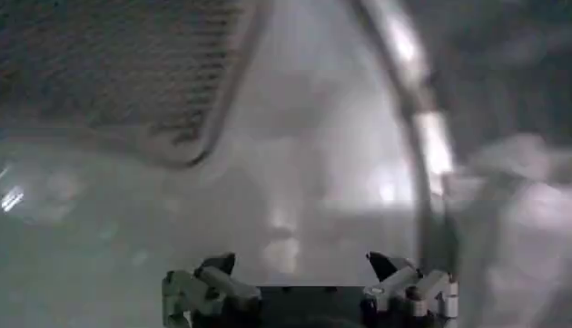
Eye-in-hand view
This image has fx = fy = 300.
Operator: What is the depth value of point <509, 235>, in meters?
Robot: 0.204 m
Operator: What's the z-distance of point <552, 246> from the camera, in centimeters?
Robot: 19.7 cm
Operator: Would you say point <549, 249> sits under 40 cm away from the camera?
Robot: yes
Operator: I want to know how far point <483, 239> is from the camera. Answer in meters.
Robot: 0.211 m
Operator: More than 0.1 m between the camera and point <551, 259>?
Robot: yes
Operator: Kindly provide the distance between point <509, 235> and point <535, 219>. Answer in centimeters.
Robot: 1.8 cm
